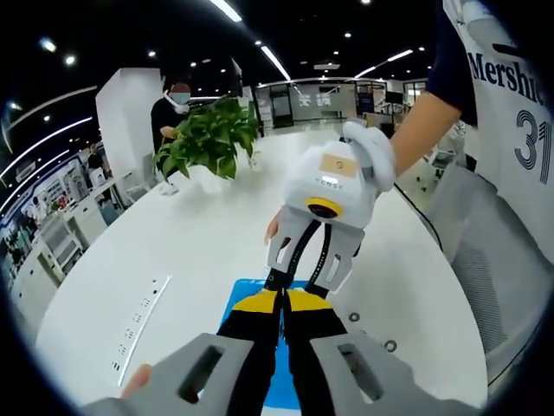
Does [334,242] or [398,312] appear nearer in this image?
[334,242]

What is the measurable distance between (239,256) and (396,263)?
0.309m

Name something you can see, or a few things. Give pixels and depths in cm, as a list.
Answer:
- potted plant [208,143]: 50.7 cm
- person [173,105]: 99.3 cm

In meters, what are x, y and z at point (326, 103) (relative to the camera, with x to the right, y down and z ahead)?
(1.525, -3.395, 5.036)

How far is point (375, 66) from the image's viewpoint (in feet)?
11.523

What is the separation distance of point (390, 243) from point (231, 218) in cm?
39.9

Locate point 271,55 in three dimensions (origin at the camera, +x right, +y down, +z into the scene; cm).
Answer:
(-18.3, -351.3, 306.3)

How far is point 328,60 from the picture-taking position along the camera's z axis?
363.1 cm

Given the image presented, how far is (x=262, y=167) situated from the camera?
0.831 meters

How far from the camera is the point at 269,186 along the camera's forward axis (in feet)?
2.064

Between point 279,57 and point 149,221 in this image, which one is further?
point 279,57

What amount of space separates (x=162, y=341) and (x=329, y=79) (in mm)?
6459

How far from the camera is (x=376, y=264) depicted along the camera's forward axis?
282 mm

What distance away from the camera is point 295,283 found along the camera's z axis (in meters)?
0.230

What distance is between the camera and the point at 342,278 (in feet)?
0.503

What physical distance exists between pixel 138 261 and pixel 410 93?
6.726 metres

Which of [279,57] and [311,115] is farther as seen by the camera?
[311,115]

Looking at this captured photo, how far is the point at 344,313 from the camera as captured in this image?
0.725ft
